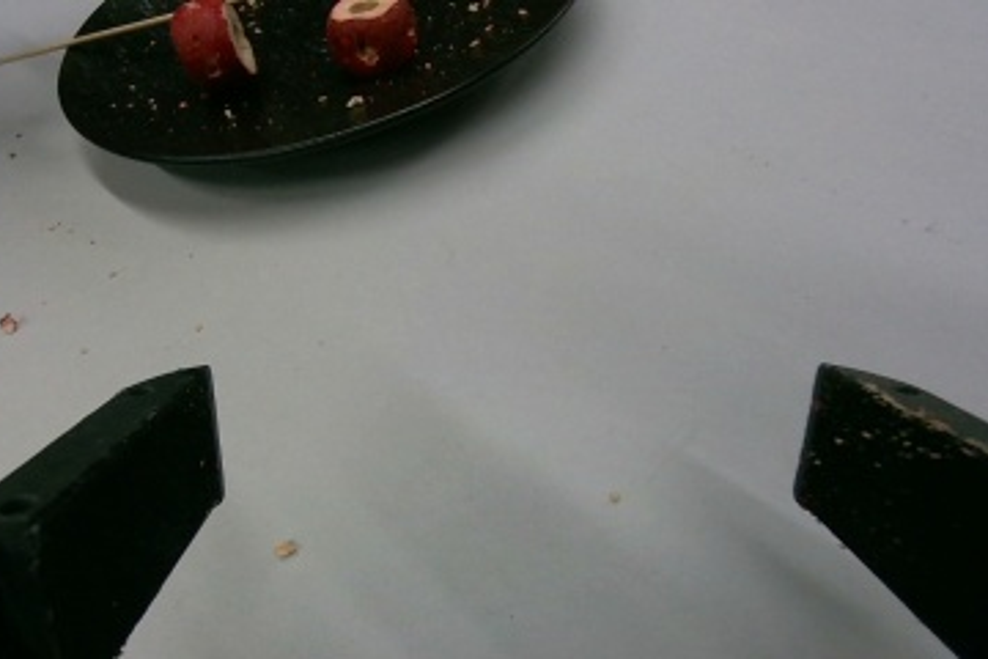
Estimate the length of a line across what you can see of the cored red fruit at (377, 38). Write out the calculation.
Actual size ≈ 3.0 cm
Endpoints: (327, 38), (415, 38)
Size in pixels = 415 - 327 = 88 px
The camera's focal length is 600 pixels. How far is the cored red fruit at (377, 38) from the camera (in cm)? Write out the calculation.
Depth = focal length · actual size / size in pixels = 600 · 3.0 / 88 = 20.5 cm
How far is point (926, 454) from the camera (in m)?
0.067
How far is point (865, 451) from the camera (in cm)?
7.4
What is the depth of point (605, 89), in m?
0.197
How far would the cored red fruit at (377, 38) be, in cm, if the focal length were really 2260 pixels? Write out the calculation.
Depth = focal length · actual size / size in pixels = 2260 · 3.0 / 88 = 77.0 cm
